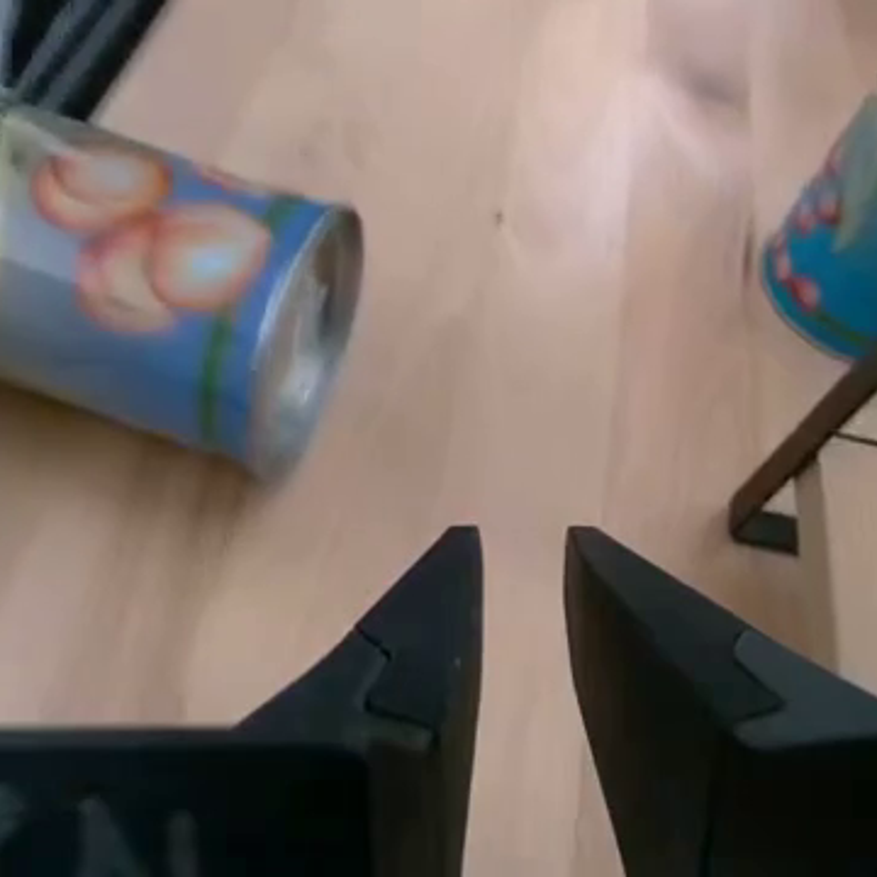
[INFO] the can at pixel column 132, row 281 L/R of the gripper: Left.
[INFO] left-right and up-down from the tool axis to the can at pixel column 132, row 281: Left by 8 centimetres, up by 3 centimetres.
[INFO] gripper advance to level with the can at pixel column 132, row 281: 7 centimetres.
